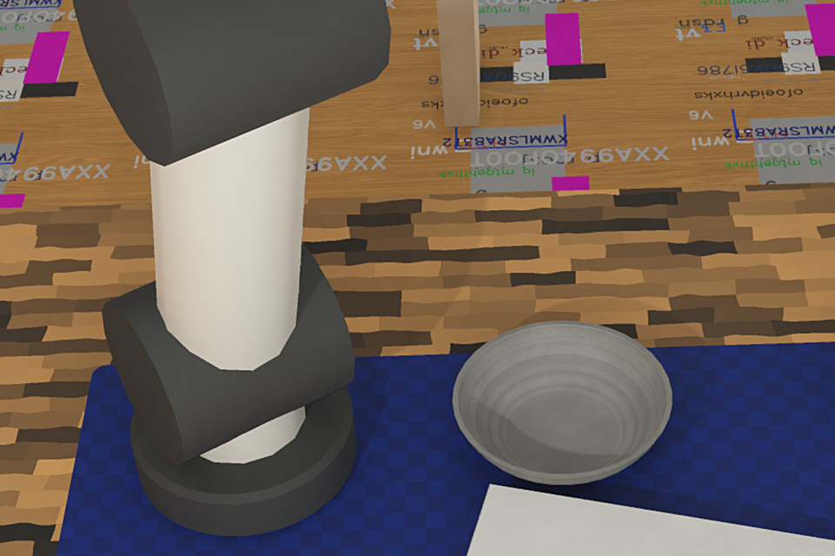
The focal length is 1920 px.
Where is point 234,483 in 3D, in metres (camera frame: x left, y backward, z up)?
(0.101, -1.063, -0.114)

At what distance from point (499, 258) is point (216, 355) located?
290mm

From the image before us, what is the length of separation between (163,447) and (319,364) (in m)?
0.103

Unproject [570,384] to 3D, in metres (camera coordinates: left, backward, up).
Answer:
(-0.091, -1.143, -0.064)

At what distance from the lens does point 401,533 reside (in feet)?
3.524

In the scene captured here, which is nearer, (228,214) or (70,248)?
(228,214)

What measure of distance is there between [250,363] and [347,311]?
0.674 feet

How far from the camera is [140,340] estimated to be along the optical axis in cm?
100.4

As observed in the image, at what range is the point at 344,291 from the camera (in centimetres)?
122.6

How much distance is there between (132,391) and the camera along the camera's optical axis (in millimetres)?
1074

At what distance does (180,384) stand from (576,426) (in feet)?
0.814

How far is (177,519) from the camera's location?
3.547 feet

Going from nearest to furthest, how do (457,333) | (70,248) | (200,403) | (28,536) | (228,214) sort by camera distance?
(228,214), (200,403), (28,536), (457,333), (70,248)

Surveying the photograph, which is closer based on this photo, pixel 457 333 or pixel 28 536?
pixel 28 536

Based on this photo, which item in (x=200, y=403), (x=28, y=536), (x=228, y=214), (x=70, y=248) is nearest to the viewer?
(x=228, y=214)

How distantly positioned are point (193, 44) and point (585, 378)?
435 millimetres

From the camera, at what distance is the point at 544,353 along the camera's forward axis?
1146mm

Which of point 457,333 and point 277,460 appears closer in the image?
point 277,460

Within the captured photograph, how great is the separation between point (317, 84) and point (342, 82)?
0.014 meters

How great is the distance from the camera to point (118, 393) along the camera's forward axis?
1169mm

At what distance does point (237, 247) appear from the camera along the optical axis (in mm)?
922

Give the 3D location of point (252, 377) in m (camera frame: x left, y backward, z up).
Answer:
(0.088, -1.021, -0.053)

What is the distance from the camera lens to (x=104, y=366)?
118.8 centimetres
